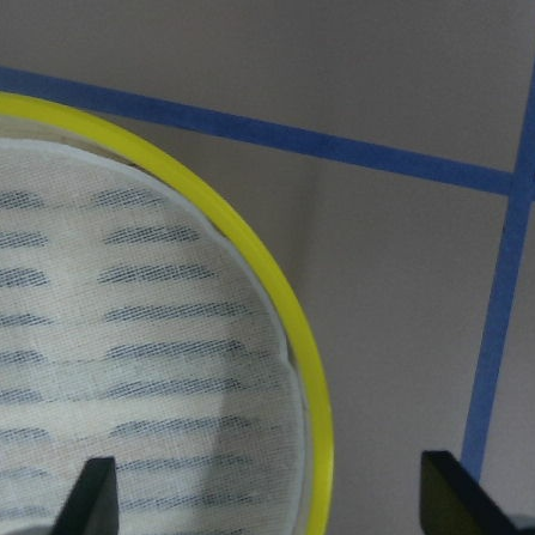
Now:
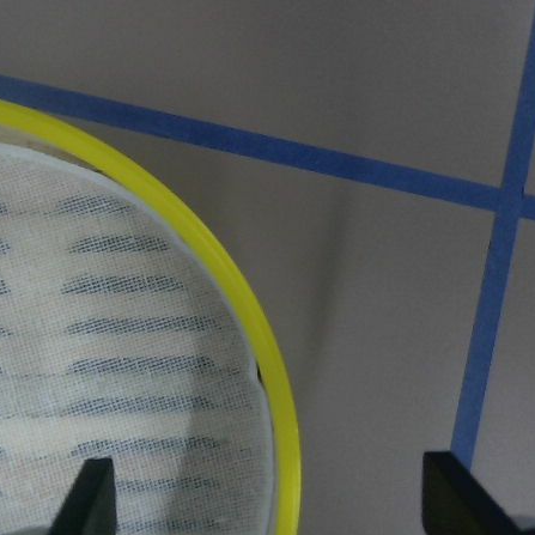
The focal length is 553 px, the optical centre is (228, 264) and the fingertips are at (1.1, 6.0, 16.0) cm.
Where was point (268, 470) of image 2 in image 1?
[299, 445]
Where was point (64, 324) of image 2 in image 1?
[101, 312]
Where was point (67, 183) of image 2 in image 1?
[101, 177]
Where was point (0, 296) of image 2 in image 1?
[40, 286]
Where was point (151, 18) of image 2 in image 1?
[172, 14]
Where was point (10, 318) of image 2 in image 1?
[49, 308]
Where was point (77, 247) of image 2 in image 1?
[112, 238]
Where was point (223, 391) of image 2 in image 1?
[253, 373]
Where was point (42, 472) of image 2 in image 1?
[84, 452]
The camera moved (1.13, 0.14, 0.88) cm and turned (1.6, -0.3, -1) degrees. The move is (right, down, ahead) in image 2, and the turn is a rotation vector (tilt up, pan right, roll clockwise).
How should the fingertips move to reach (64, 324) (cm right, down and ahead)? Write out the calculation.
Same point in image 1: (101, 312)
Lens distortion: small
Corrected for the turn = (101, 312) rotated by (-1.6, 0.3, 1) degrees = (103, 325)
Parallax in x = 103 - 64 = 39 px
Pixels from centre = 103 - 228 = -125 px
Depth = (focal length * move right - pixels from centre * move ahead) / parallax = (553 * 1.13 - (-125) * 0.88) / 39 = (624.89 - (-110)) / 39 = 734.89 / 39 = 18.8 cm
Right of the camera = (x - centre x) * depth / focal length = (64 - 228) * 18.8 / 553 = -5.6 cm
Down from the camera = (y - centre y) * depth / focal length = (324 - 264) * 18.8 / 553 = 2.0 cm
Offset = (right, down, depth) - fingertips = (-5.6, 2.0, 18.8) - (1.1, 6.0, 16.0) = (-6.7, -4.0, 2.8) cm
Would closing now pinch that exact spot? no
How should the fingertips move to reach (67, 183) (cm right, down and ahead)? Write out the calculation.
Same point in image 1: (101, 177)
Lens distortion: small
Corrected for the turn = (101, 177) rotated by (-1.6, 0.3, 1) degrees = (106, 191)
Parallax in x = 106 - 67 = 39 px
Pixels from centre = 106 - 228 = -122 px
Depth = (focal length * move right - pixels from centre * move ahead) / parallax = (553 * 1.13 - (-122) * 0.88) / 39 = (624.89 - (-107.36)) / 39 = 732.25 / 39 = 18.8 cm
Right of the camera = (x - centre x) * depth / focal length = (67 - 228) * 18.8 / 553 = -5.5 cm
Down from the camera = (y - centre y) * depth / focal length = (183 - 264) * 18.8 / 553 = -2.8 cm
Offset = (right, down, depth) - fingertips = (-5.5, -2.8, 18.8) - (1.1, 6.0, 16.0) = (-6.6, -8.8, 2.8) cm
Would closing now pinch that exact spot? no
